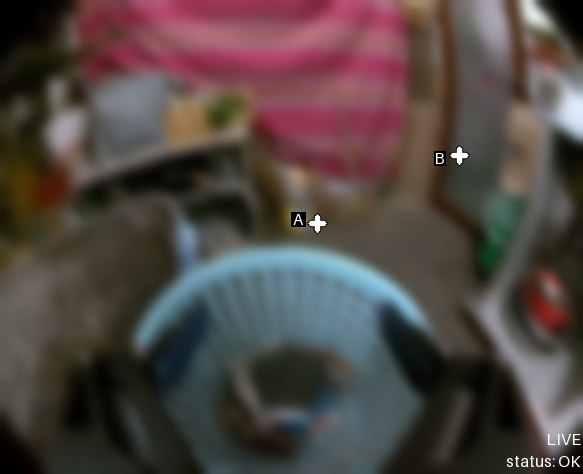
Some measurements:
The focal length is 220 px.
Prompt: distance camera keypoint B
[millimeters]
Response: 988 mm.

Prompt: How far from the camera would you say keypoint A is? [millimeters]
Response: 1189 mm.

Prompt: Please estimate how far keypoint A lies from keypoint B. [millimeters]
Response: 970 mm.

